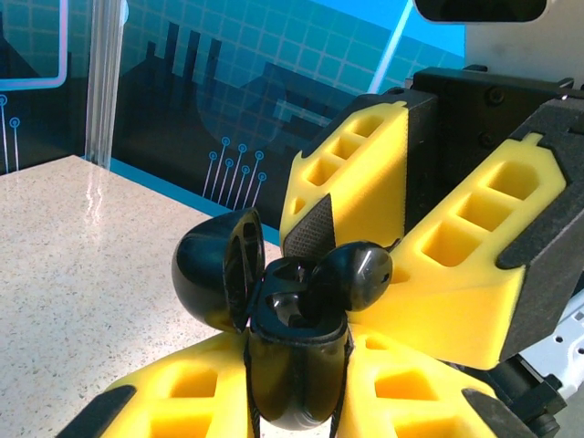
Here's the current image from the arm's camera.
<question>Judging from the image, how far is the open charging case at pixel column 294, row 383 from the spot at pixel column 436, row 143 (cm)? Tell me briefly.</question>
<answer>10.5 centimetres</answer>
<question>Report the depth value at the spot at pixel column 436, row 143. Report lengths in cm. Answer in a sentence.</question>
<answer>That's 13.4 centimetres.</answer>
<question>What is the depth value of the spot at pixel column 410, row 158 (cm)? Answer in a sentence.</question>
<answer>The camera is 12.7 centimetres from the spot at pixel column 410, row 158.</answer>
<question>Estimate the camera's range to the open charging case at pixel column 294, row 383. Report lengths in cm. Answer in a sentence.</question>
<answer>It's 6.7 centimetres away.</answer>
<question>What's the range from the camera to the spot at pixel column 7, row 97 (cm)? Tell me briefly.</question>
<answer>55.5 centimetres or so.</answer>
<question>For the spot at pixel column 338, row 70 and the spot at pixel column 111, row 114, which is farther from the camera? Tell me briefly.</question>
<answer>the spot at pixel column 111, row 114</answer>
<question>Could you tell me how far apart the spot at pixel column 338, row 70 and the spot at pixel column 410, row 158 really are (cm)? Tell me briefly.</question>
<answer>Looks like 52.4 centimetres.</answer>
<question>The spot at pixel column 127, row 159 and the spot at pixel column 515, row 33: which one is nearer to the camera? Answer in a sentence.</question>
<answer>The spot at pixel column 515, row 33 is the nearer one.</answer>
